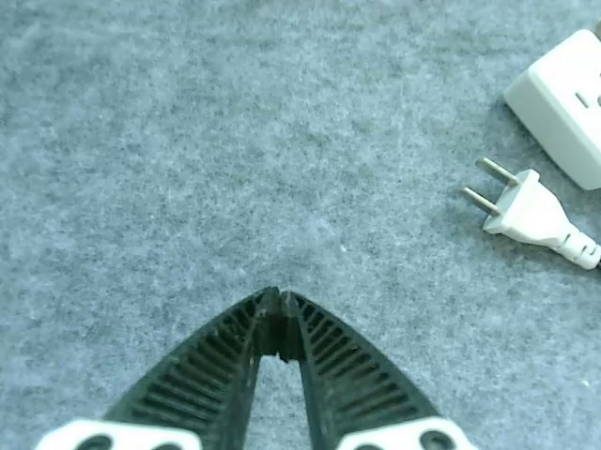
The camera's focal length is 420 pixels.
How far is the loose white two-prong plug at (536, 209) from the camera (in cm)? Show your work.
True size ~ 2.0 cm
Opposite edges: (524, 243), (545, 187)
Apparent size = sqrt((545 - 524)**2 + (243 - 187)**2) = 60 px
Distance from the camera = focal length * true size / apparent size = 420 * 2.0 / 60 = 14.0 cm
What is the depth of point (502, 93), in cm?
16.1
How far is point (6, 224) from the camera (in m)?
0.146
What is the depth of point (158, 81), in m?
0.157
